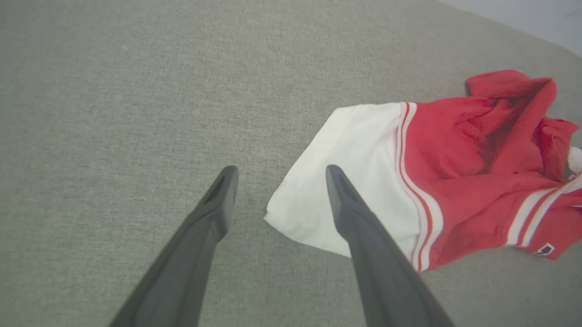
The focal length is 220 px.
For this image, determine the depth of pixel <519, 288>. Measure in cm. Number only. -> 19.6
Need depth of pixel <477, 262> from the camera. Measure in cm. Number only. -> 19.3
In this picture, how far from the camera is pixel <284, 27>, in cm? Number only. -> 24.2
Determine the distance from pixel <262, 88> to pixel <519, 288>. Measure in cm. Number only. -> 31.0
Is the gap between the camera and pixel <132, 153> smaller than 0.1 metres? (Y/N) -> N
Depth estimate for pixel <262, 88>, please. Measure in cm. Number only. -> 20.3
